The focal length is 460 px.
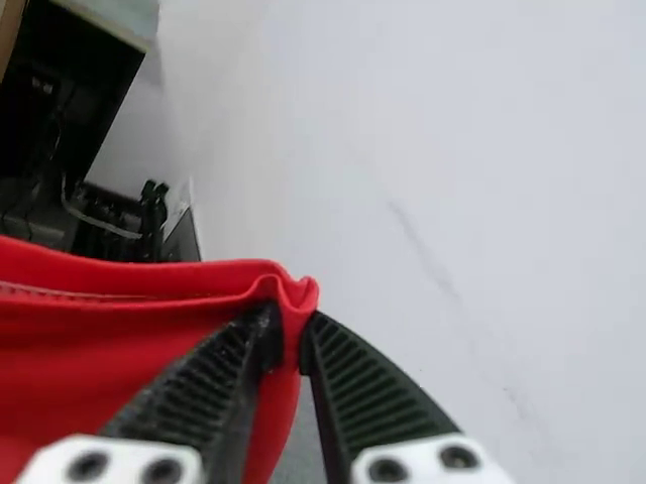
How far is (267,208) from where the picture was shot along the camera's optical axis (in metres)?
0.906

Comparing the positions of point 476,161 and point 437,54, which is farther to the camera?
point 437,54

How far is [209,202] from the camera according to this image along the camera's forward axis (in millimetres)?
1157

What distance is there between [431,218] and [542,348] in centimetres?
19.8

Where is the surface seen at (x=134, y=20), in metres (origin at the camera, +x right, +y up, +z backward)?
(-0.579, 0.684, -1.459)

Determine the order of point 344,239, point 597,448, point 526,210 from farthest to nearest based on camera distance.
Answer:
point 344,239
point 526,210
point 597,448

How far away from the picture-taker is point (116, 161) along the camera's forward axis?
1.588 m

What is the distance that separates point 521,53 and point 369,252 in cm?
29.6

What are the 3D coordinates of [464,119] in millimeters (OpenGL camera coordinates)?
(171, 137, -536)

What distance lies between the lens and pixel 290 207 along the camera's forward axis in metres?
0.838

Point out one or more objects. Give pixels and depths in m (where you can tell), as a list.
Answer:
- red shirt [122, 322]
- white wall [454, 151]: 0.541 m

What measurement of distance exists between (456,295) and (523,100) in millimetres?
215

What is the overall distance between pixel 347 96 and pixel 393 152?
176 mm

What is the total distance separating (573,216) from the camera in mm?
407

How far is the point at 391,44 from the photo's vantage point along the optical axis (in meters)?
0.685

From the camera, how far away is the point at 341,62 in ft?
2.587

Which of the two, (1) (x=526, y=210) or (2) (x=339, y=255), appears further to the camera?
(2) (x=339, y=255)

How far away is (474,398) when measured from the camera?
451mm
